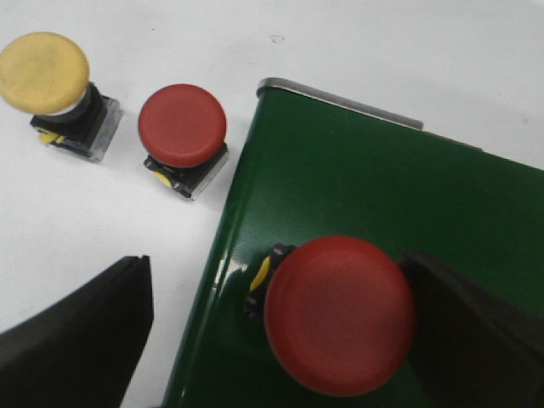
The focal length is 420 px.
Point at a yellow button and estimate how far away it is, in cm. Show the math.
Pixel: (44, 67)
Opposite edges: (44, 32), (44, 114)
Span in the image = 114 − 32 = 82 px
Real span ≈ 3.7 cm
Depth = focal length × real span / span in the image = 420 × 3.7 / 82 = 19.0 cm
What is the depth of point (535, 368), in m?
0.065
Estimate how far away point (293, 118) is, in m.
0.195
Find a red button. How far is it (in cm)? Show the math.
Pixel: (341, 314)
Opposite edges: (264, 315), (414, 315)
Span in the image = 414 − 264 = 150 px
Real span ≈ 3.6 cm
Depth = focal length × real span / span in the image = 420 × 3.6 / 150 = 10.1 cm
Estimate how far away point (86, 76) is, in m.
0.186
